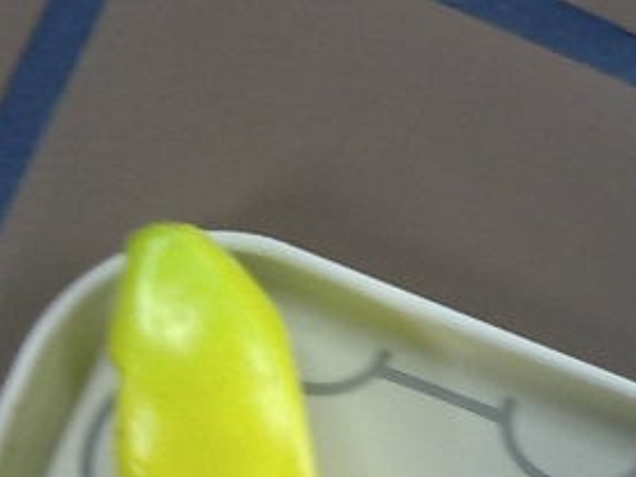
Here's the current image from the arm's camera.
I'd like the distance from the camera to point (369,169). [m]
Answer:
0.201 m.
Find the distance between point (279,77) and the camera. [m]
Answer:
0.200 m.
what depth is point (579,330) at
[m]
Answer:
0.203 m.
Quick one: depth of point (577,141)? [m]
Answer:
0.202 m.
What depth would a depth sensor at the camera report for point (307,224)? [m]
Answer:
0.200 m.
